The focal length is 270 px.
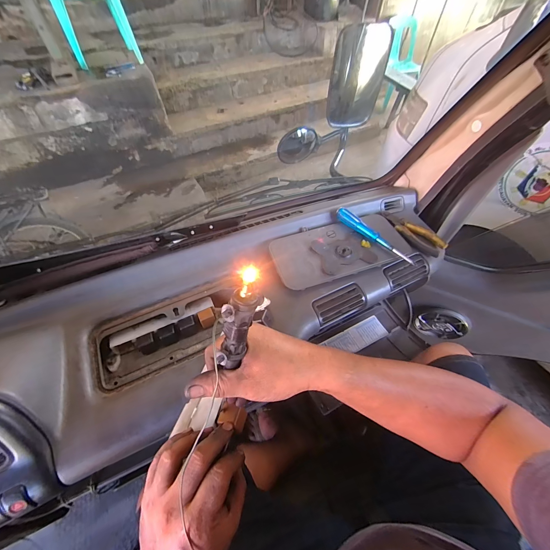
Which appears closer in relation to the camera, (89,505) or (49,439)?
(49,439)

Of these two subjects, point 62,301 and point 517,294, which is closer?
point 62,301

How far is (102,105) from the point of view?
6.735 ft

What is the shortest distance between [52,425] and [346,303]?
0.494 m

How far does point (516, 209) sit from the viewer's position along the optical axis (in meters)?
1.256

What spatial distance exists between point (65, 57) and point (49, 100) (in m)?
0.338

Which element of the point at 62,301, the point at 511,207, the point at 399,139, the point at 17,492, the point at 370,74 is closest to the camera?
the point at 17,492

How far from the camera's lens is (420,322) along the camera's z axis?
3.190 feet

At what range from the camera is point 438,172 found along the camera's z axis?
1.956 feet

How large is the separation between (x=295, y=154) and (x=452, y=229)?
0.557 m

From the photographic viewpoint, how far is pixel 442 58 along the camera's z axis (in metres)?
1.325

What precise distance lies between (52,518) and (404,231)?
0.829 meters

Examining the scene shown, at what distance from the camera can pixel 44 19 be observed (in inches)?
70.47

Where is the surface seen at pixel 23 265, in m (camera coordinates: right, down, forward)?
(-0.463, -0.017, 0.502)

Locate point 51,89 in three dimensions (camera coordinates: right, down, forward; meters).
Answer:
(-1.536, -1.280, 1.869)

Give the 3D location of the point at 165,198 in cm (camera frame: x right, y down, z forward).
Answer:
(-93.2, -65.9, 230.5)

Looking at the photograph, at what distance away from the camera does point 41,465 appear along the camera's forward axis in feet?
1.157

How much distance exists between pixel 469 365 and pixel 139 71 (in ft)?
8.984

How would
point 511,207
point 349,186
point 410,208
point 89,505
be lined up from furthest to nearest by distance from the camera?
1. point 511,207
2. point 89,505
3. point 349,186
4. point 410,208

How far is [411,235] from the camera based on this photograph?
1.889ft

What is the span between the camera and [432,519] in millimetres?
420

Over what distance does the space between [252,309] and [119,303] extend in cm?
38.7

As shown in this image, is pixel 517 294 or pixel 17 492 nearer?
pixel 17 492
